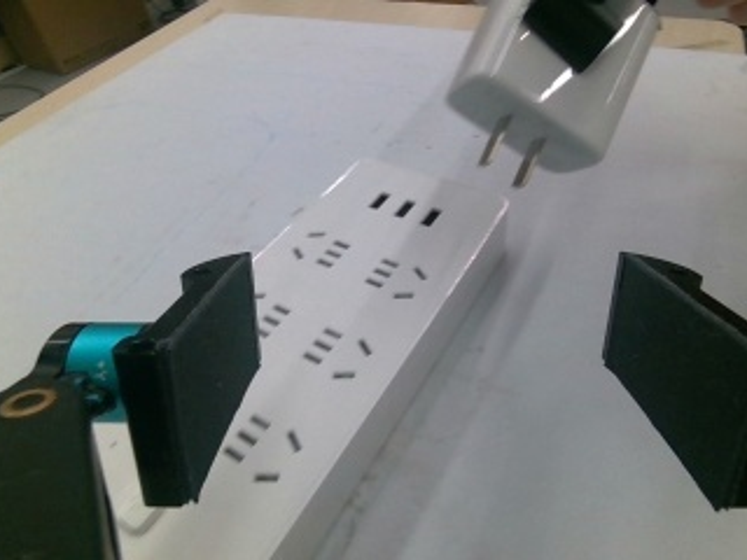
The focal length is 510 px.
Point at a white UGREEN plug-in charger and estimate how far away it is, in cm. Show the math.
Position in the image: (556, 52)
Edges: (470, 47), (621, 110)
Apparent size = √((621 − 470)² + (110 − 47)²) = 164 px
Actual size ≈ 4.9 cm
Depth = focal length × actual size / apparent size = 510 × 4.9 / 164 = 15.2 cm
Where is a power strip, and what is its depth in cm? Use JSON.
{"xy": [372, 274], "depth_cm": 21.2}
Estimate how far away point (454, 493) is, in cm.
17.3
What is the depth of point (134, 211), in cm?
30.9
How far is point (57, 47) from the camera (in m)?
2.581
